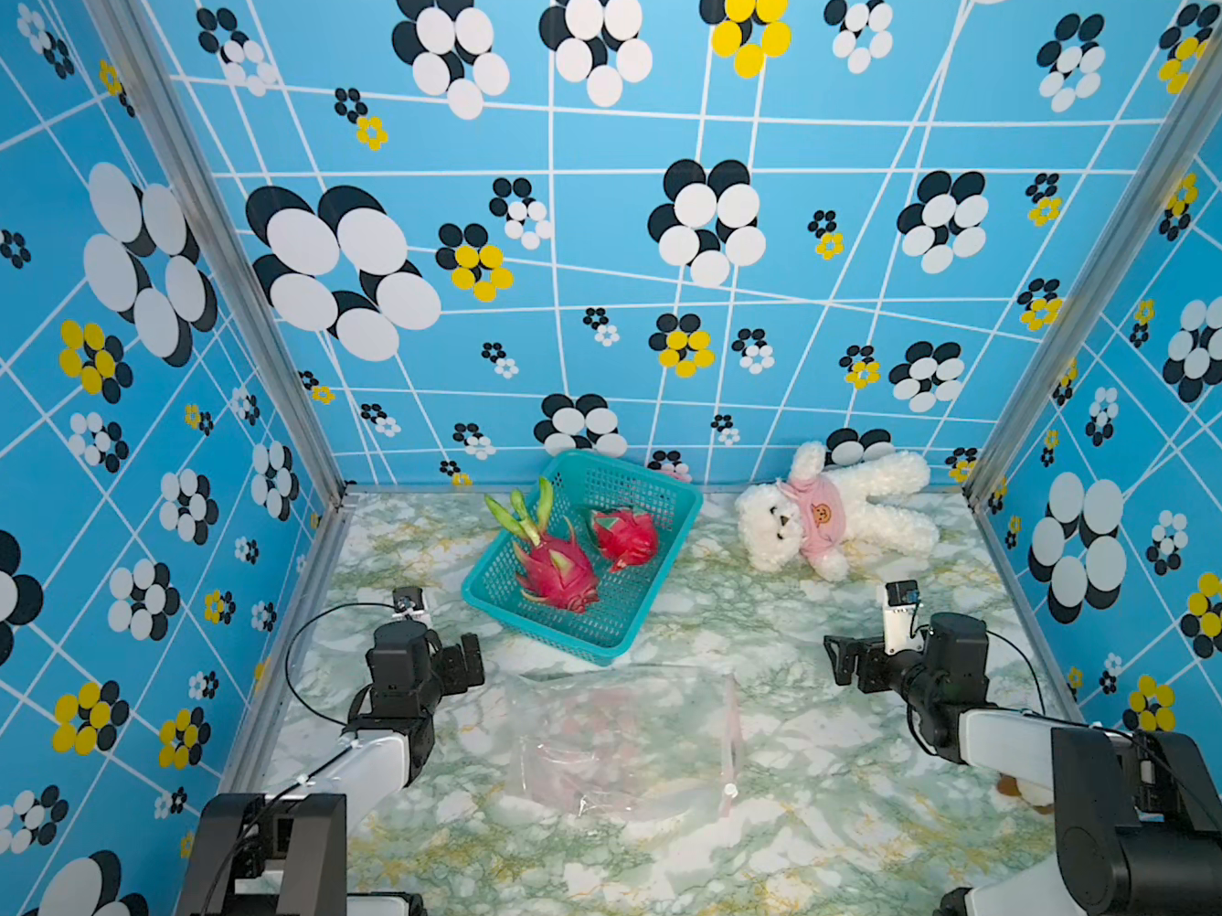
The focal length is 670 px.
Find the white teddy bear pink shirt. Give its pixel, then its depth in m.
(823, 507), 1.078 m
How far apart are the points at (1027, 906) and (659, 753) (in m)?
0.45
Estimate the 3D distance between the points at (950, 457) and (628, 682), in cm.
72.5
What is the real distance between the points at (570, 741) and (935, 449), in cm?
81.4
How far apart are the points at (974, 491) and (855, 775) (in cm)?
63.2
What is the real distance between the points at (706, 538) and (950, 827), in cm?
55.1
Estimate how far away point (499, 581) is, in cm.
102.8
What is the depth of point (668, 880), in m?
0.81
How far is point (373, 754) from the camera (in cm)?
59.7
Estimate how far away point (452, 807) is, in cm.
87.7
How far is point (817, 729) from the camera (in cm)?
93.9
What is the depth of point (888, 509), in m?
1.10
